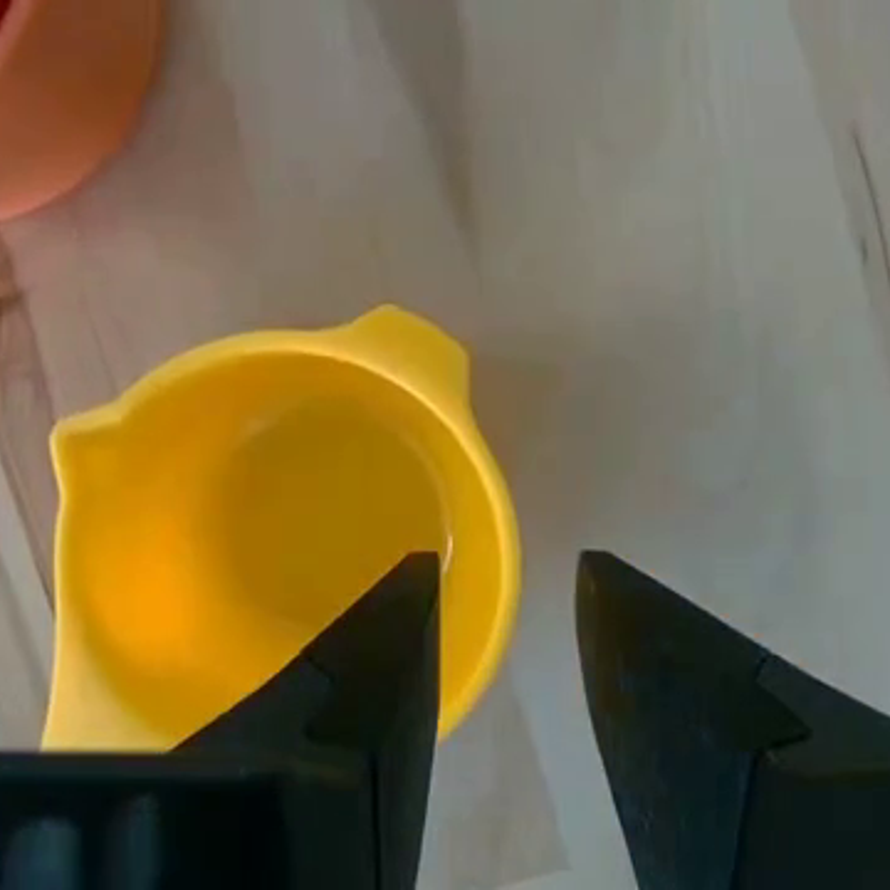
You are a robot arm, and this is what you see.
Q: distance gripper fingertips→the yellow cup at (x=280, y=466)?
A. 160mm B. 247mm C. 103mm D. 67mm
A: D
